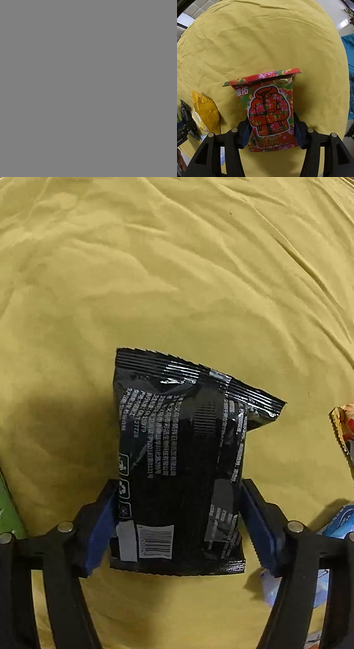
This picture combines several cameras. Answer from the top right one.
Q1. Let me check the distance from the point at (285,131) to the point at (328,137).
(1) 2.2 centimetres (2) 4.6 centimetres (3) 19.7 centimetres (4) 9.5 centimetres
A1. (2)

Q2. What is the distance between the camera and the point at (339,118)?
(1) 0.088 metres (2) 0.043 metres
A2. (1)

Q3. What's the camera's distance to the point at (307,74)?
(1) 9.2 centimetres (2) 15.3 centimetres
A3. (1)

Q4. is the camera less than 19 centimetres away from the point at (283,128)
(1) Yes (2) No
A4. (1)

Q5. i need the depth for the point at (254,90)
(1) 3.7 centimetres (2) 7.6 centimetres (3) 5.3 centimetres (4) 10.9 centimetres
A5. (2)

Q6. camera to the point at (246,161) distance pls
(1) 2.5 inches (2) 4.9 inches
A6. (2)

